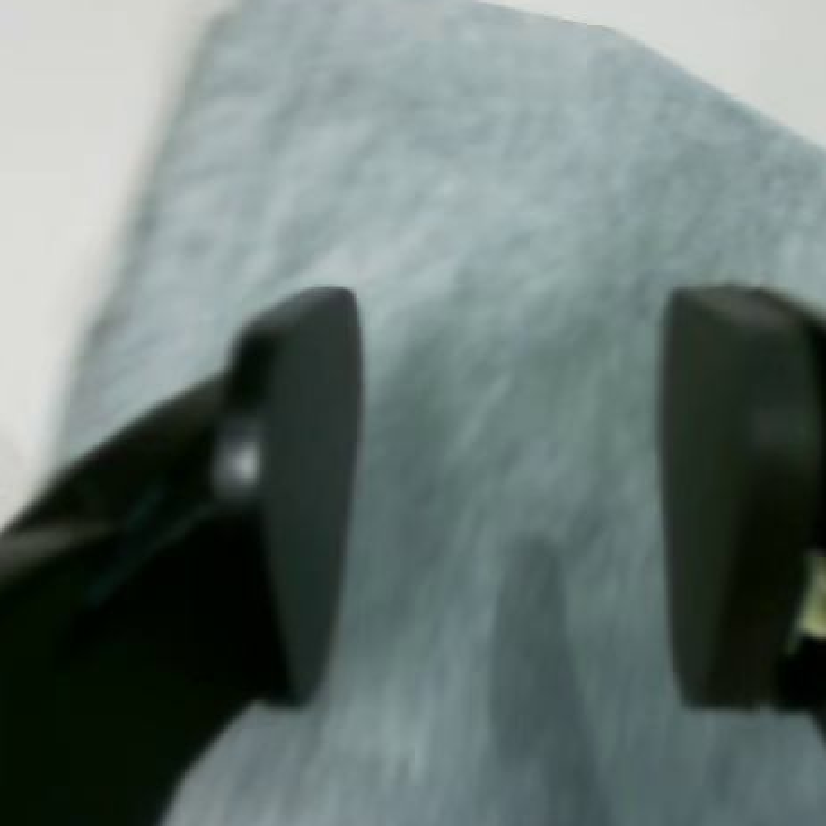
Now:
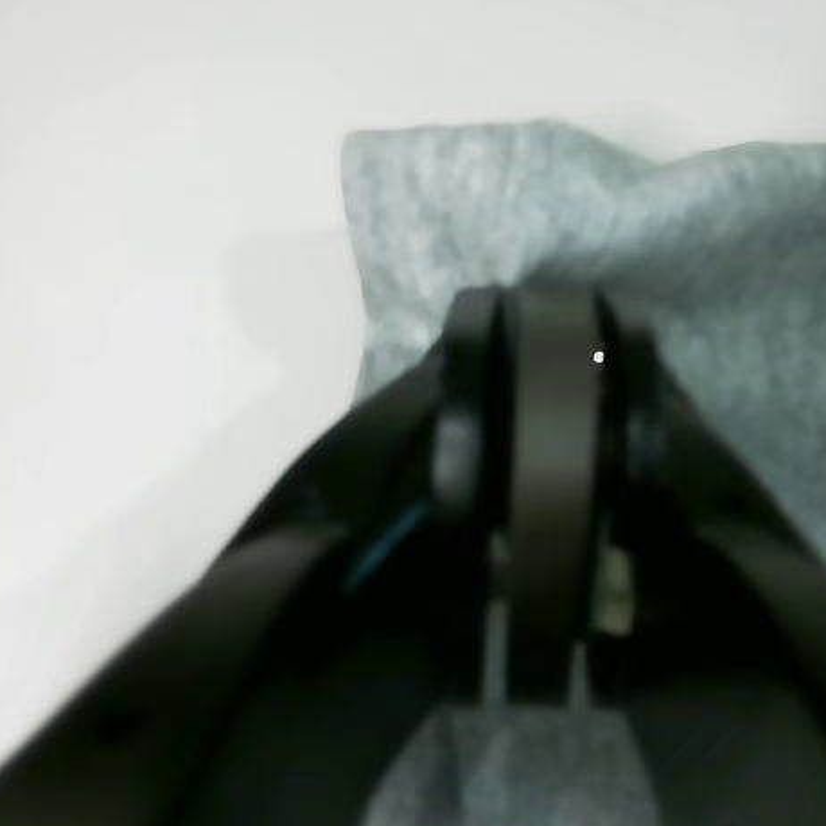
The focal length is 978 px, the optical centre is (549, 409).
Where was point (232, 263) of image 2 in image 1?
out of view
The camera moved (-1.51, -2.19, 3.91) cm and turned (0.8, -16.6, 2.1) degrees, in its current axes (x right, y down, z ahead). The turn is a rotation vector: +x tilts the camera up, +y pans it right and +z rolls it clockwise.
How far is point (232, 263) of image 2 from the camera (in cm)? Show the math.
Match in image 1: out of view, so can't triangulate
Depth by eye ≈ 15.6 cm
